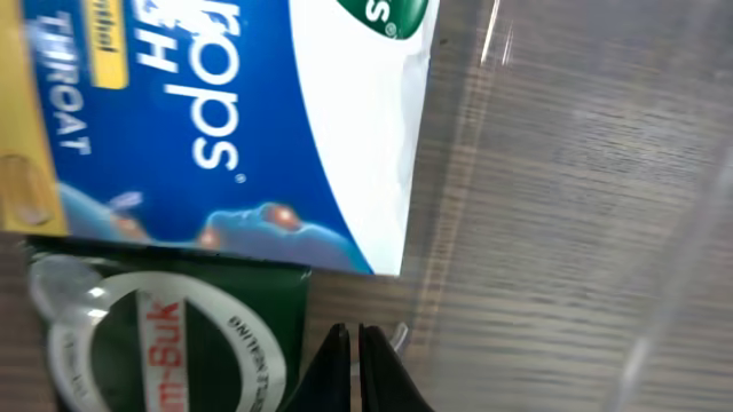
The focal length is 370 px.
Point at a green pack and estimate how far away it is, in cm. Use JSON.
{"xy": [174, 322], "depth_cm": 8.1}
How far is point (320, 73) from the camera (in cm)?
6.2
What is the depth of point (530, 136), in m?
0.11
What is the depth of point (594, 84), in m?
0.10
